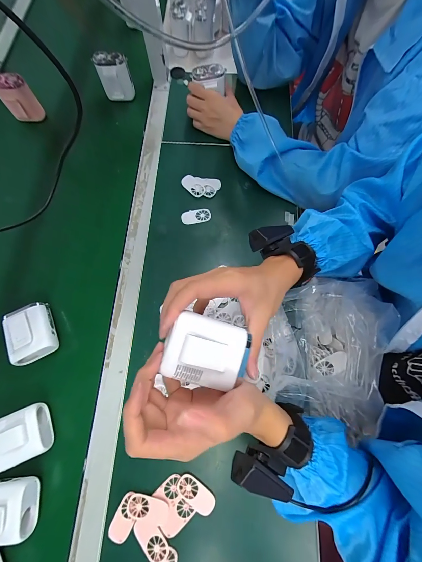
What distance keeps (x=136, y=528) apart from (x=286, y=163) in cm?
62.9

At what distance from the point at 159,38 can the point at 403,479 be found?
874mm

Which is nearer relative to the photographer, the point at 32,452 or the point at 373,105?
the point at 32,452

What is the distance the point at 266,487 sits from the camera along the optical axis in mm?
252

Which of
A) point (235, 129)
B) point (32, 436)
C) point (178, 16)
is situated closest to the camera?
point (32, 436)

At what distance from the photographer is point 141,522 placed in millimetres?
340

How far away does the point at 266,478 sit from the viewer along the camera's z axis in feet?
0.824

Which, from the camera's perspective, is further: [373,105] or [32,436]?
[373,105]

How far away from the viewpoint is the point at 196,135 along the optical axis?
0.568 metres

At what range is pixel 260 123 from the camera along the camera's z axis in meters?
0.472

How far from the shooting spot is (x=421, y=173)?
266mm

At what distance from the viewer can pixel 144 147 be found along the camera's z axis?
0.552 m

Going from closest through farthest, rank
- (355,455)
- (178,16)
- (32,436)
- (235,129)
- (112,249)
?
1. (355,455)
2. (32,436)
3. (235,129)
4. (178,16)
5. (112,249)

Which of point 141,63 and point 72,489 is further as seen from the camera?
point 141,63

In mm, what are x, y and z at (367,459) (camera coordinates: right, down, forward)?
(180, 206, 284)

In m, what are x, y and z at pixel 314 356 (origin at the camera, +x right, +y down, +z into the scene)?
(0.178, 0.129, 0.421)

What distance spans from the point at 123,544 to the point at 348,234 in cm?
51.8

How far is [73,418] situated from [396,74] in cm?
73.8

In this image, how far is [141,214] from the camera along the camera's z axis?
0.507m

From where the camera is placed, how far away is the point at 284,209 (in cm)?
50.7

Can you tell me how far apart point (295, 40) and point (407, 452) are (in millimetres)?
744

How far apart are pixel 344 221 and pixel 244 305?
0.202m

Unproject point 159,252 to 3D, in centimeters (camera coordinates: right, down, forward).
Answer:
(-10.0, -5.7, 48.3)
